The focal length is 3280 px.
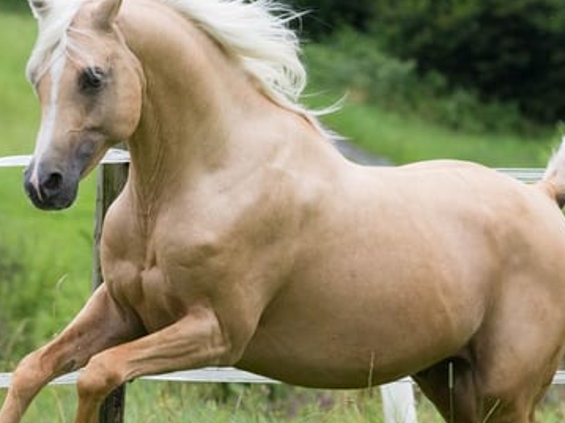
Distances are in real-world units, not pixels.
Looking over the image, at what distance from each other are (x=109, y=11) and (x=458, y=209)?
1925 mm

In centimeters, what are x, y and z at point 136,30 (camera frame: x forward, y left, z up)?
(1036, 46, 57)

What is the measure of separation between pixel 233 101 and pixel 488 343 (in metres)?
1.45

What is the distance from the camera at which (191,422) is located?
521 inches

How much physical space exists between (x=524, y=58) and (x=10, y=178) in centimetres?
1933

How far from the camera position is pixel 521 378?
1157 centimetres

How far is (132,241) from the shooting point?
420 inches

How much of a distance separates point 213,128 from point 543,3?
46281 millimetres

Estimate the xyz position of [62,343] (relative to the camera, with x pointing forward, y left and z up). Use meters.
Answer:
(10.77, 0.72, -0.43)

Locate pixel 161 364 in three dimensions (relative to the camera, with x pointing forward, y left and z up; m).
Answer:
(10.26, 0.38, -0.48)

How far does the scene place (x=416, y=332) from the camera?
1112 centimetres

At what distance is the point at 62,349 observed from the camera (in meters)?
10.8

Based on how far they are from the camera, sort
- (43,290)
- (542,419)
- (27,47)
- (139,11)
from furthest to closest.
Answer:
1. (27,47)
2. (43,290)
3. (542,419)
4. (139,11)

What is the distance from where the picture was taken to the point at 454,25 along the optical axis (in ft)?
186

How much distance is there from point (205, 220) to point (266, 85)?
799mm

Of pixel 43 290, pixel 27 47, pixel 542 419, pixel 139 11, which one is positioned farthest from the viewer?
pixel 27 47

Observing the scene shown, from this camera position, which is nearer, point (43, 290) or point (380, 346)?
point (380, 346)

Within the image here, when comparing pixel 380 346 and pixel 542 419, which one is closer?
pixel 380 346

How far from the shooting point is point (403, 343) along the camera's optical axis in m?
11.1

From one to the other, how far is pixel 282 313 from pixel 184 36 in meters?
1.01

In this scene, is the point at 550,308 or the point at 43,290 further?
the point at 43,290

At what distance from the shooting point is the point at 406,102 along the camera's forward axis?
55.1m

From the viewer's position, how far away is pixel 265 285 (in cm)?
1067
